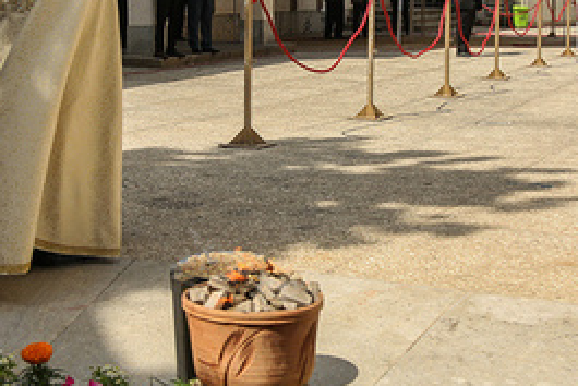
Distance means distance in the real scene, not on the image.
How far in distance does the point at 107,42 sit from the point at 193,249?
1076mm

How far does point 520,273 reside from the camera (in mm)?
5127

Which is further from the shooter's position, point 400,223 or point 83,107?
point 400,223

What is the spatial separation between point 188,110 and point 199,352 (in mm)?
8388

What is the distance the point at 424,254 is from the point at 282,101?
23.4ft

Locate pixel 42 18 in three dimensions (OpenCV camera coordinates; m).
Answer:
(-0.96, -0.68, 4.68)

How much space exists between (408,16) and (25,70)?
24.3 meters

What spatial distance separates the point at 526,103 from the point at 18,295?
8.31 metres

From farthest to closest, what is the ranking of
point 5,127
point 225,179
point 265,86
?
1. point 265,86
2. point 225,179
3. point 5,127

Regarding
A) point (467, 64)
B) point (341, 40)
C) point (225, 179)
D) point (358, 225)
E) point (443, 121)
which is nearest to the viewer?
point (358, 225)

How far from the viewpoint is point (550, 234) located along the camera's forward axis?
587 centimetres

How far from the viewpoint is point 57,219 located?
4.88 metres

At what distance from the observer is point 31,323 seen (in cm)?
452

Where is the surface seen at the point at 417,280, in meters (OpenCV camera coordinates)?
(0.51, 0.35, 5.01)

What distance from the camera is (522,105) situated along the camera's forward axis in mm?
12048

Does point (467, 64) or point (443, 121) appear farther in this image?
point (467, 64)

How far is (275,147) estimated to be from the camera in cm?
892

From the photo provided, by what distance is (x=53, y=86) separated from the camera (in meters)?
4.67

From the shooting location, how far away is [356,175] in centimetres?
759

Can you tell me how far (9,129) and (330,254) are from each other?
1576 millimetres

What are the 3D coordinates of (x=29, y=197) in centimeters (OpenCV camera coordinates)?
(-100, 2, 466)

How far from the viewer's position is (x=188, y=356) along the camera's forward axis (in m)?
3.65

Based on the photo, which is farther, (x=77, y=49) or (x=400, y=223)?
(x=400, y=223)
